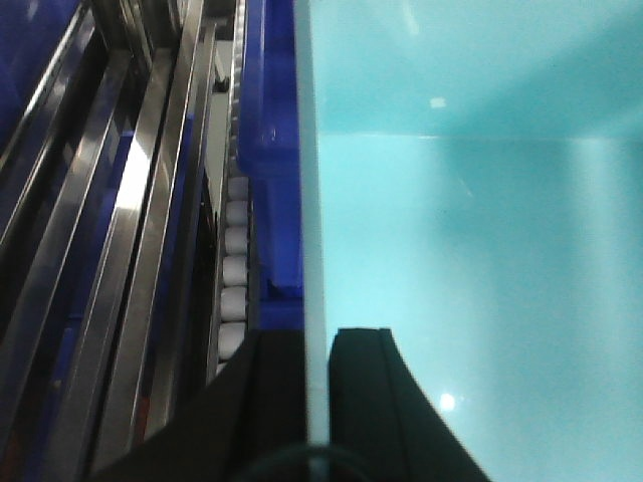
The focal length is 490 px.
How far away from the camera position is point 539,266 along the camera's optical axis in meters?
0.214

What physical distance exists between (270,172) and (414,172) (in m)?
0.081

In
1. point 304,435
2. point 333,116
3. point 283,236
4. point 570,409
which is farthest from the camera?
point 283,236

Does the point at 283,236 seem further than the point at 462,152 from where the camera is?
Yes

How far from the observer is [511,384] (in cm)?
20.5

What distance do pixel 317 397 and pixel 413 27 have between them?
0.195 meters

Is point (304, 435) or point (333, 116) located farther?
point (333, 116)

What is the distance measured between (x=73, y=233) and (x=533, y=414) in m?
0.423

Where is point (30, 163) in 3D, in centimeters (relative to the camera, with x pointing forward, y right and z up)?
(52.8, -28.7, 5.8)

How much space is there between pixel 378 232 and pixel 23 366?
11.97 inches

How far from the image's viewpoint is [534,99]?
24.1cm

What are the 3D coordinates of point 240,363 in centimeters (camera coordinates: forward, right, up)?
(9.8, -1.3, -2.9)

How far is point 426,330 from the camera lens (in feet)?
0.692

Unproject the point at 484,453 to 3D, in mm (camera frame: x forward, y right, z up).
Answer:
(203, 73, -96)

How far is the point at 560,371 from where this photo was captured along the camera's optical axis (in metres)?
0.206

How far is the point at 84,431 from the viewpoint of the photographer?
1.188ft

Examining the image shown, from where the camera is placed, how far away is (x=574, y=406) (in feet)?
0.669

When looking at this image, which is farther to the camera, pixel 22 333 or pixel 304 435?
pixel 22 333

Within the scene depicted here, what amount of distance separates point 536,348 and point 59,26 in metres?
0.734

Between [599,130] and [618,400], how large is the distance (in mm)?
123

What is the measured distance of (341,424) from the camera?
79 millimetres

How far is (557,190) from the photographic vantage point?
0.230 meters

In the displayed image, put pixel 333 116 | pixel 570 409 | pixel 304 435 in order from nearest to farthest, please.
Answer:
1. pixel 304 435
2. pixel 570 409
3. pixel 333 116
